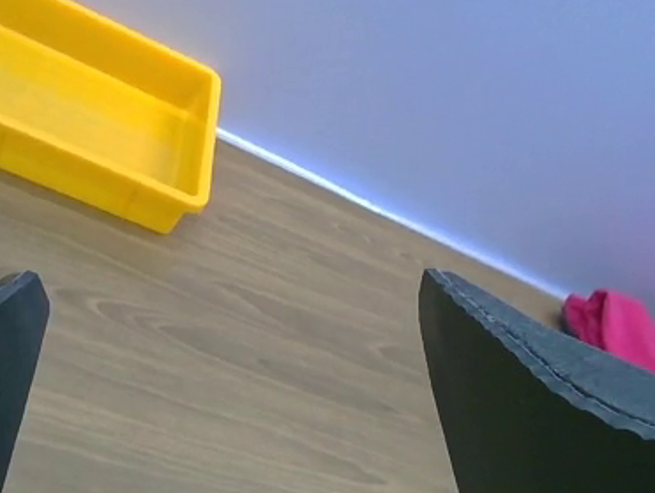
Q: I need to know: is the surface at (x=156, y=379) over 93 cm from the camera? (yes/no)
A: No
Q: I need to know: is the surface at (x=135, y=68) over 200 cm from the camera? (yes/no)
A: No
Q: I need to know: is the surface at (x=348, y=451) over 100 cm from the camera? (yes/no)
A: No
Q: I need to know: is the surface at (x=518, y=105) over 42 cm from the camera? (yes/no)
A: Yes
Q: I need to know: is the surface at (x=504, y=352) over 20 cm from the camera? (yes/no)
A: No
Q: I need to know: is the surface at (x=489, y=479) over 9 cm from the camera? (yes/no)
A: Yes
